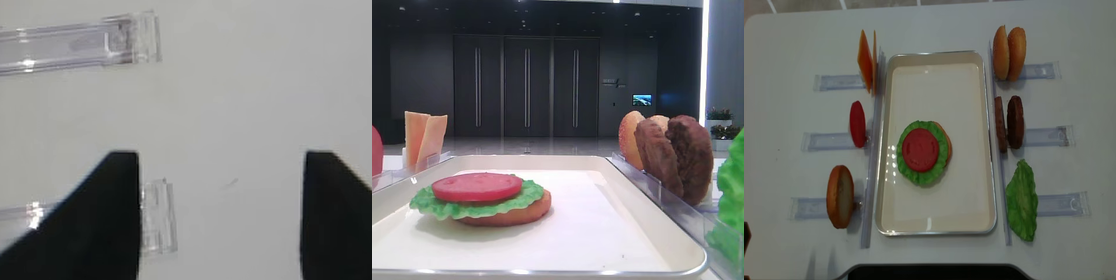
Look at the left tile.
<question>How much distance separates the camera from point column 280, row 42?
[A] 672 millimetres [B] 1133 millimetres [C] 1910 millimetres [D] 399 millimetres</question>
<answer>[D]</answer>
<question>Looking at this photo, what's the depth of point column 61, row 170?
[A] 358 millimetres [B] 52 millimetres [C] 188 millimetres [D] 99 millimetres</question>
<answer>[A]</answer>
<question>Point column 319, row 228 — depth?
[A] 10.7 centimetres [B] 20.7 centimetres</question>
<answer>[A]</answer>
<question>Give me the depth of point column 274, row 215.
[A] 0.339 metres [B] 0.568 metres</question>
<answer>[A]</answer>
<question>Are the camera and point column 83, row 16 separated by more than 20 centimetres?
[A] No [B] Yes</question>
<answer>[B]</answer>
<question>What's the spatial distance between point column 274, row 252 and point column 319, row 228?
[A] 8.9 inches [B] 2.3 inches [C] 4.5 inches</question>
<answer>[A]</answer>
